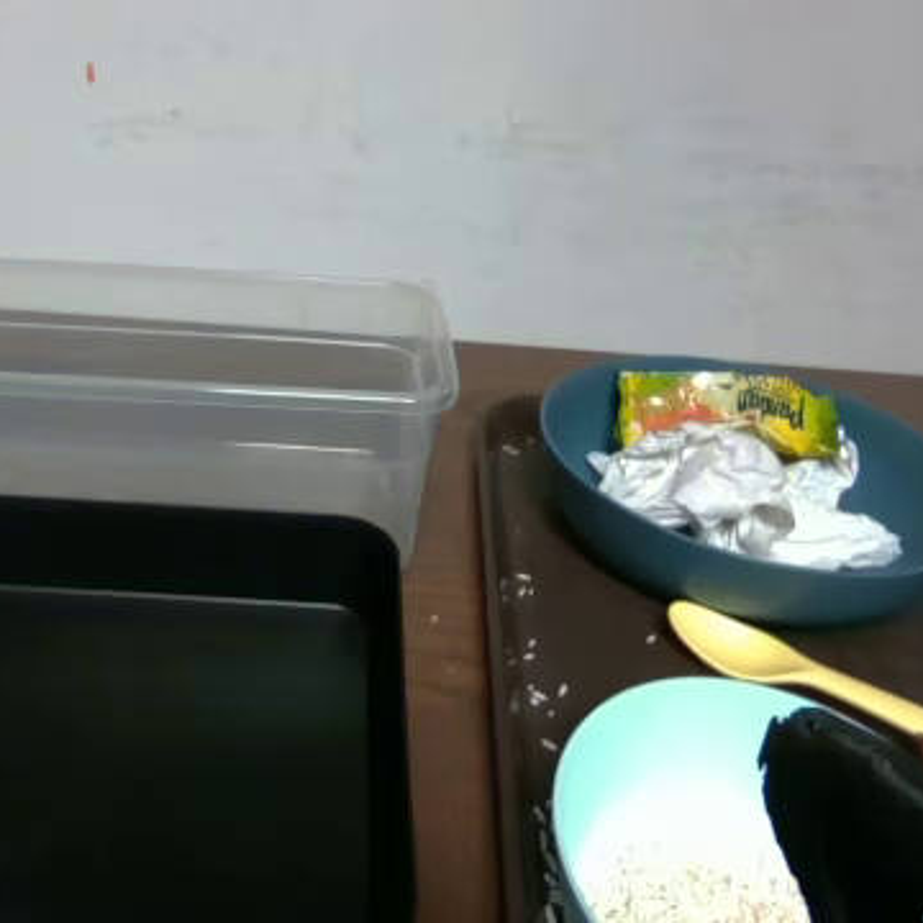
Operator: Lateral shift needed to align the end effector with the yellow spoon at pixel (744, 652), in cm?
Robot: 15.2 cm to the right
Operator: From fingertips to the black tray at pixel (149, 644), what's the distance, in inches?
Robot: 9.8 in
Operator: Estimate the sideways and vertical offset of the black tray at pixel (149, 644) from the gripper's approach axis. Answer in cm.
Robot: 8.4 cm to the left and 13.6 cm down
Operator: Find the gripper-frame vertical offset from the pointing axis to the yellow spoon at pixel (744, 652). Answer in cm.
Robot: 14.2 cm down
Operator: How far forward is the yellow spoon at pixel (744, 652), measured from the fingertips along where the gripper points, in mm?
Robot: 194 mm
